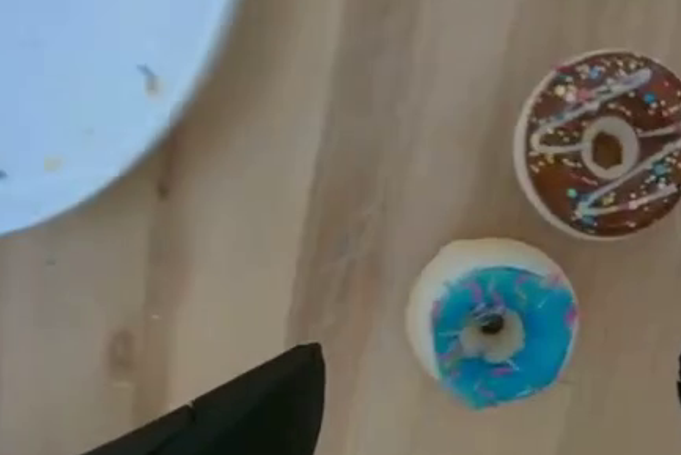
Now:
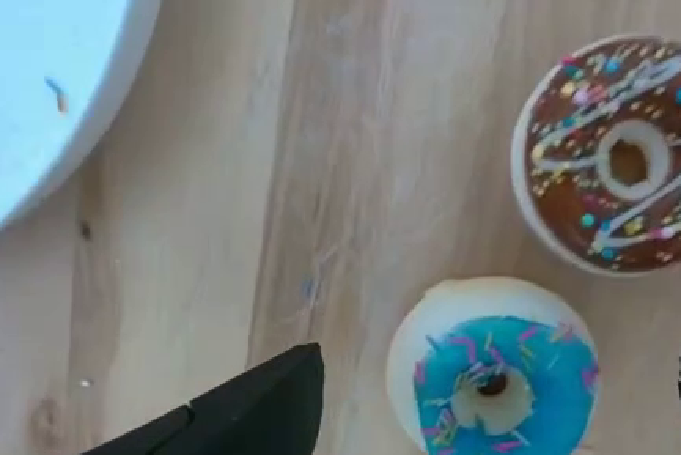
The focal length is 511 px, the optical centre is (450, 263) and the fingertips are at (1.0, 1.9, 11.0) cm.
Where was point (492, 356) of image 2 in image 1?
[494, 298]
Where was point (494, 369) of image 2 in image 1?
[494, 309]
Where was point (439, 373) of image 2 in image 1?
[452, 309]
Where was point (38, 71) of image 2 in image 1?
[133, 59]
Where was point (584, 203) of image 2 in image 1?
[569, 180]
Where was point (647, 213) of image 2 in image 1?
[618, 189]
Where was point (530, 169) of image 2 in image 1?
[529, 151]
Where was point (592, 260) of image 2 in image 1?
[574, 225]
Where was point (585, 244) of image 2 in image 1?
[569, 212]
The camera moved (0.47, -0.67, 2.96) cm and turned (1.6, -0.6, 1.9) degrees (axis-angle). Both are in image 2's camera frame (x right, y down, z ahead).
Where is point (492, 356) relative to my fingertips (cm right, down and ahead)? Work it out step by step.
Same point in image 1: (494, 298)
Lens distortion: small
With the camera's turn undone = (494, 298) rotated by (-1.6, 0.6, -1.9) degrees = (501, 311)
Disparity in y = 311 − 356 = -45 px
Pixels from centre = 311 − 263 = 48 px
Depth = (focal length × move down − pixels from centre × move ahead) ÷ disparity = (511 × (-0.67) − 48 × 2.96) ÷ (-45) = (-342.37 − 142.08) ÷ (-45) = -484.45 ÷ (-45) = 10.8 cm
Right of the camera = (x − centre x) × depth ÷ focal length = (492 − 450) × 10.8 ÷ 511 = 0.9 cm
Down from the camera = (y − centre y) × depth ÷ focal length = (356 − 263) × 10.8 ÷ 511 = 2.0 cm
From the fingertips = (right, down, depth) − fingertips = (0.9, 2.0, 10.8) − (1.0, 1.9, 11.0) = (-0.1, 0.1, -0.2) cm
Between the fingers? yes
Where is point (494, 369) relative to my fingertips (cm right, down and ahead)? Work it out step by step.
Same point in image 1: (494, 309)
Lens distortion: small
With the camera's turn undone = (494, 309) rotated by (-1.6, 0.6, -1.9) degrees = (501, 322)
Disparity in y = 322 − 369 = -47 px
Pixels from centre = 322 − 263 = 59 px
Depth = (focal length × move down − pixels from centre × move ahead) ÷ disparity = (511 × (-0.67) − 59 × 2.96) ÷ (-47) = (-342.37 − 174.64) ÷ (-47) = -517.01 ÷ (-47) = 11.0 cm
Right of the camera = (x − centre x) × depth ÷ focal length = (494 − 450) × 11.0 ÷ 511 = 0.9 cm
Down from the camera = (y − centre y) × depth ÷ focal length = (369 − 263) × 11.0 ÷ 511 = 2.3 cm
From the fingertips = (right, down, depth) − fingertips = (0.9, 2.3, 11.0) − (1.0, 1.9, 11.0) = (-0.1, 0.4, 0.0) cm
Between the fingers? yes
